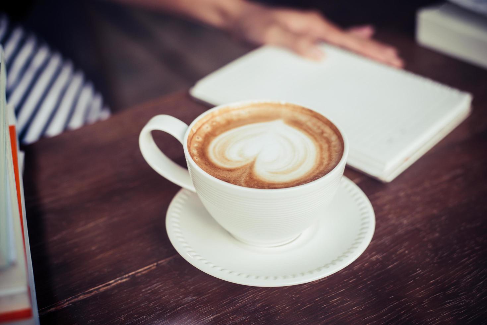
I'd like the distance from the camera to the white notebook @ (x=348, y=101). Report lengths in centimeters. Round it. 57 centimeters
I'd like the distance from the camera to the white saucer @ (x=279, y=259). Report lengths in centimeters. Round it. 42 centimeters
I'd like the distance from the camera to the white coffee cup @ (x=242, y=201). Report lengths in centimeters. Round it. 39 centimeters
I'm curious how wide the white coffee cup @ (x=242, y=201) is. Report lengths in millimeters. 80 millimeters
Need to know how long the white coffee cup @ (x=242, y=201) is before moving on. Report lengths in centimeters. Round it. 12 centimeters
